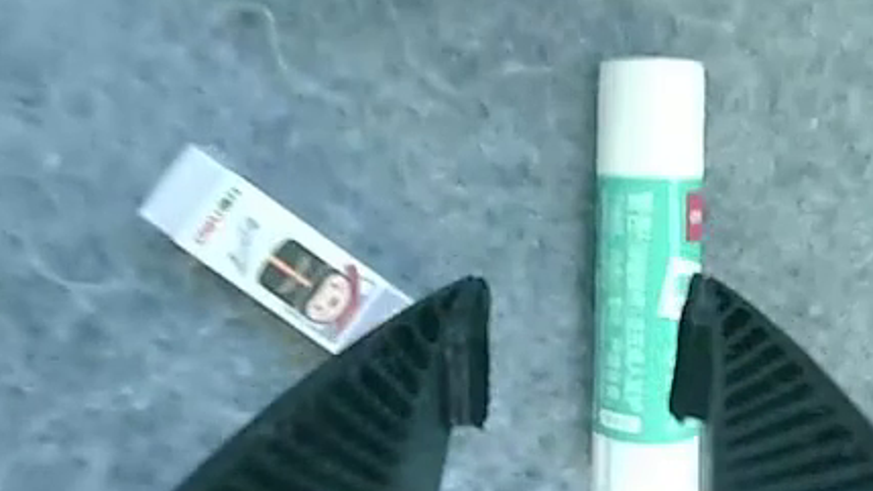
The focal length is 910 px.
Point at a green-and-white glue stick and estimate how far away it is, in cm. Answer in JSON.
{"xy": [646, 280], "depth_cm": 17.1}
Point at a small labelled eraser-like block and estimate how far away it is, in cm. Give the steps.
Position in the image: (275, 249)
Edge pixels: (247, 291), (299, 218)
Size in pixels = sqrt((299 - 247)**2 + (291 - 218)**2) = 90 px
Physical size ~ 1.5 cm
Depth = focal length * physical size / size in pixels = 910 * 1.5 / 90 = 15.2 cm
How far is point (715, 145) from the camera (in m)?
0.186
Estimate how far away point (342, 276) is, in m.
0.164
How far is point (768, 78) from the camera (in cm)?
18.7
